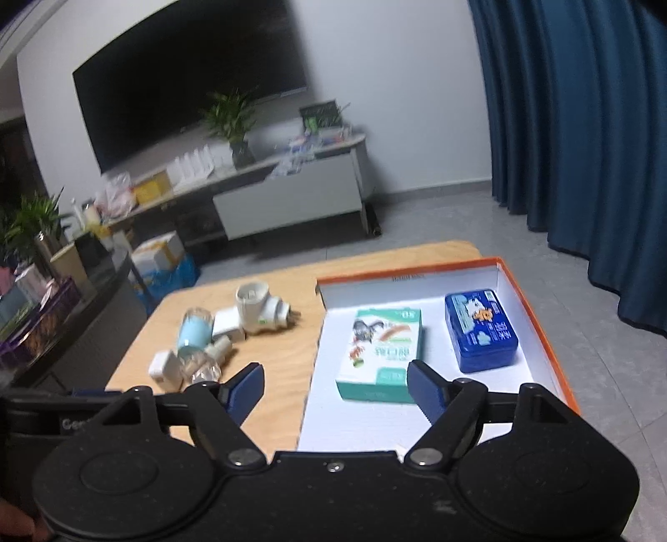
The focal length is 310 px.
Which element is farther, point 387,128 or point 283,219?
point 387,128

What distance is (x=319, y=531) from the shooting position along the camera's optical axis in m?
0.04

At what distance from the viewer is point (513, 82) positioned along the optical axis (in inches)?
36.48

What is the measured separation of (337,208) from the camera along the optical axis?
122.0cm

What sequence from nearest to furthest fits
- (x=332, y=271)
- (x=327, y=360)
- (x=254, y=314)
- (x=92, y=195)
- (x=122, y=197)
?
(x=327, y=360)
(x=254, y=314)
(x=332, y=271)
(x=122, y=197)
(x=92, y=195)

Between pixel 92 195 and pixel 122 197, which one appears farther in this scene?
pixel 92 195

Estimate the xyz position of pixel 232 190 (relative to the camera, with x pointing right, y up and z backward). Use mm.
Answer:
(-459, 461, -1284)

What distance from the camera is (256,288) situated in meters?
0.40

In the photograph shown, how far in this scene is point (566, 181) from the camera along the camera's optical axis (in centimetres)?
82.7

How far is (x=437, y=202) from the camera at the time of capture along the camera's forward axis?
1577mm

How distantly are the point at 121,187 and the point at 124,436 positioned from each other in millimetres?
1823

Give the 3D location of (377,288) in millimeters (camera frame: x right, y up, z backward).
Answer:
(50, 6, -374)

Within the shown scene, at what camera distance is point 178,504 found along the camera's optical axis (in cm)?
3.9

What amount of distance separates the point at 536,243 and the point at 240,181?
1.29 m

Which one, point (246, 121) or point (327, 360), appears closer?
point (327, 360)

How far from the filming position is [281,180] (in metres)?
1.14

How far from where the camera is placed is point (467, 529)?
0.117 ft

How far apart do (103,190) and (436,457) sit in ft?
6.13

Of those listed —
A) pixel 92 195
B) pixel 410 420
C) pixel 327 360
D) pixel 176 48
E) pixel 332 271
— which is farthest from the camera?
pixel 92 195

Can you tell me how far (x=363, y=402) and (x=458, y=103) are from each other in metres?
1.61

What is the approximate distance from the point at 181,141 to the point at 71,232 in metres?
0.97

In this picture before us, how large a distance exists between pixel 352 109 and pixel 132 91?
4.085 ft

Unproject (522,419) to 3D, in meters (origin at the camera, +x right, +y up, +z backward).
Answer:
(0.049, -0.033, -0.066)
